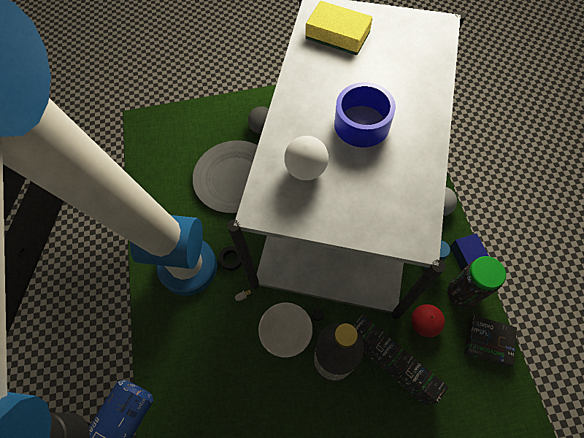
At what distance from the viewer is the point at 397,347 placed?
0.776m

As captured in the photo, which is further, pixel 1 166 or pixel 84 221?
pixel 84 221

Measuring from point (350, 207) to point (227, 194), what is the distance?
0.439 metres

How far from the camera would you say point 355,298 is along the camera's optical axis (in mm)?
895

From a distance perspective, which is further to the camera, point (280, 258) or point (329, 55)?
point (280, 258)

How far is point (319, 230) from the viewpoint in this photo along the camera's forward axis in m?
0.638

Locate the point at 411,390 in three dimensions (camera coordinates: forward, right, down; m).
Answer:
(0.811, 0.224, 0.322)

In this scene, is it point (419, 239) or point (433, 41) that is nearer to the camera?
point (419, 239)

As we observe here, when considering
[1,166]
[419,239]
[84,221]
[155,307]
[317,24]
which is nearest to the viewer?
[1,166]

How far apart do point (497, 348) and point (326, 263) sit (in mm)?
369

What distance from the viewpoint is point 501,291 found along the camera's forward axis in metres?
1.647

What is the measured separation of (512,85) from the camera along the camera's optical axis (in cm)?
206.5

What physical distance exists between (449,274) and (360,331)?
26.7cm

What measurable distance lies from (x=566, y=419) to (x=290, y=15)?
2.160 metres

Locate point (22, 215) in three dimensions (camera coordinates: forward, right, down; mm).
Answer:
(1816, -1133, -14)

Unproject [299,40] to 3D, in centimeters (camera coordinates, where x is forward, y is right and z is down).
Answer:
(79.9, 1.4, -33.0)

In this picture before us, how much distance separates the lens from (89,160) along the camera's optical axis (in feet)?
1.465

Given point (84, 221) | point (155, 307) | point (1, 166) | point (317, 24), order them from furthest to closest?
point (84, 221)
point (155, 307)
point (317, 24)
point (1, 166)

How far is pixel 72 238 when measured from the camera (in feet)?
5.859

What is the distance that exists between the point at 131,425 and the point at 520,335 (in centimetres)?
143.5

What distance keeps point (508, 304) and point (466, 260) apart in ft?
2.917

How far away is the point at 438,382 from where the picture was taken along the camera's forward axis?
0.750 metres

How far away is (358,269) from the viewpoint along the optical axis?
0.921 meters
